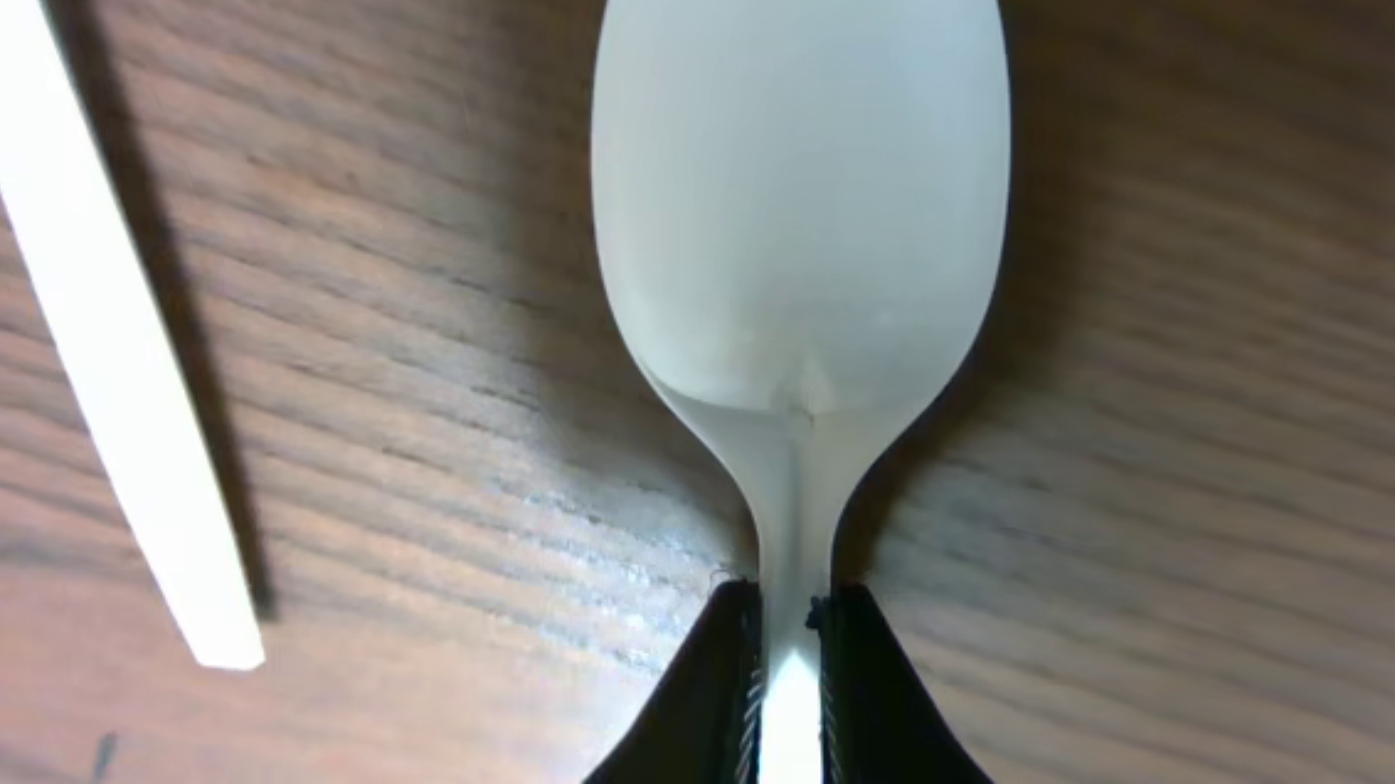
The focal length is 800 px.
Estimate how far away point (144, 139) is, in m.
0.079
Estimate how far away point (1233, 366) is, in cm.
8.3
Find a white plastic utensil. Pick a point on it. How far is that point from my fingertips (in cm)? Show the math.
Where the fingertips would meet: at (774, 625), depth ≈ 9.5 cm
White plastic utensil: at (802, 144), depth ≈ 7.2 cm
Forward = object depth - fingertip depth = 7.2 - 9.5 = -2.3 cm
Right of the fingertips ≈ 0.3 cm
Down from the fingertips ≈ -5.1 cm
Total distance = √(forward² + right² + down²) = √((-2.3)² + 0.3² + (-5.1)²) = 5.6 cm
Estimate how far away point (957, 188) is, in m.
0.073
